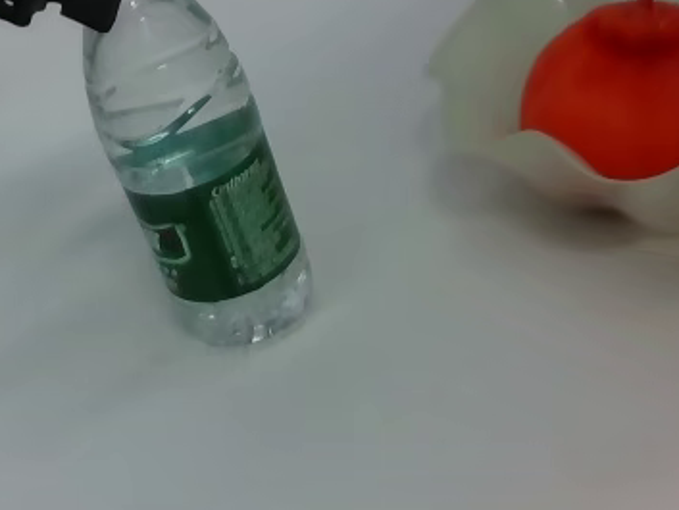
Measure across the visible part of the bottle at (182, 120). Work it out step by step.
Actual span ≈ 5.7 cm
Edge pixels: (105, 148), (250, 96)
Span in the image = sqrt((250 - 105)^2 + (148 - 96)^2) = 154 px
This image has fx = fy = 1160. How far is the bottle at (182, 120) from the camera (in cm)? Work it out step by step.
Distance = focal length * actual span / span in the image = 1160 * 5.7 / 154 = 42.9 cm
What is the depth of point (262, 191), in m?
0.444
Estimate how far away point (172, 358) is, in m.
0.485
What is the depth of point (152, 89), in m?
0.415
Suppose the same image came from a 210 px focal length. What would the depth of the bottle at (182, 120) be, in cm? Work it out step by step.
Distance = focal length * actual span / span in the image = 210 * 5.7 / 154 = 7.8 cm
